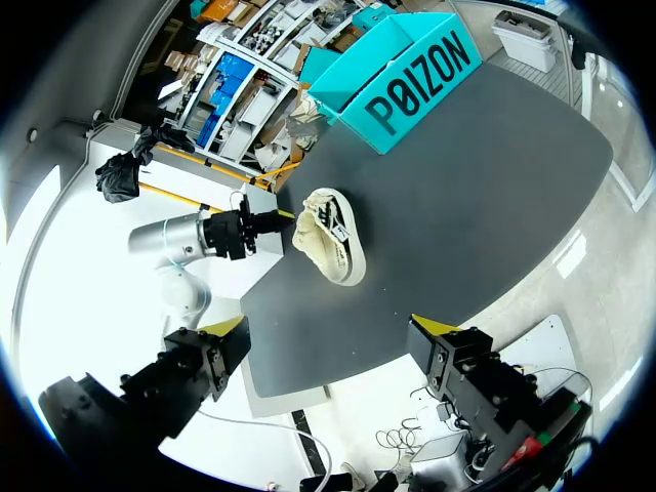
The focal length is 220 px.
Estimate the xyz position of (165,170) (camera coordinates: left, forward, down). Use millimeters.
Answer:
(1710, 1666, -766)

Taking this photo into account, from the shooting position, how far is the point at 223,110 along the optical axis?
5.577ft

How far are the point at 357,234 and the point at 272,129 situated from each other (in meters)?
2.472

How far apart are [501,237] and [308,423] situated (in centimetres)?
192.0

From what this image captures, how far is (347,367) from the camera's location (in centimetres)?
39.4

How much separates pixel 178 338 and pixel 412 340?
0.378 feet

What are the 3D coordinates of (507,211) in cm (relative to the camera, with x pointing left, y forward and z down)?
(-27.7, 25.0, -5.1)

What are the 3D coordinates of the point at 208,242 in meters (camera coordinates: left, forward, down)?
(0.241, 0.382, -0.004)

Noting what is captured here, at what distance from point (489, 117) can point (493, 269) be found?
0.297m

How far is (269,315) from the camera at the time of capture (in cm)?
64.7

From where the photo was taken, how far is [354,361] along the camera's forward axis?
1.271 feet

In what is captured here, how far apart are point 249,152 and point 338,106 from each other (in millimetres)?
2343

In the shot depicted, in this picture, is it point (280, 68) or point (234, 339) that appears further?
point (280, 68)

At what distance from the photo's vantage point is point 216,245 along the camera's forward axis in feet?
1.266

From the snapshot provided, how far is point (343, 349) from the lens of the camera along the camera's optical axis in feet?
1.359

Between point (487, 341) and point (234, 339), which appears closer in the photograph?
point (487, 341)

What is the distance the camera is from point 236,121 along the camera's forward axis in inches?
73.89

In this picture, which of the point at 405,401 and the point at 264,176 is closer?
the point at 405,401

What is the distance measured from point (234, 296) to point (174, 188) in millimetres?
1747

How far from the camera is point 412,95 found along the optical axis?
0.351 metres

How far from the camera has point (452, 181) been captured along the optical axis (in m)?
0.332

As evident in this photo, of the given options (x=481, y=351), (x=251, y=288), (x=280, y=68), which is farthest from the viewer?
(x=280, y=68)

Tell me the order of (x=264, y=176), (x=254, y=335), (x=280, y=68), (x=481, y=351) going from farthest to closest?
(x=264, y=176) → (x=280, y=68) → (x=254, y=335) → (x=481, y=351)
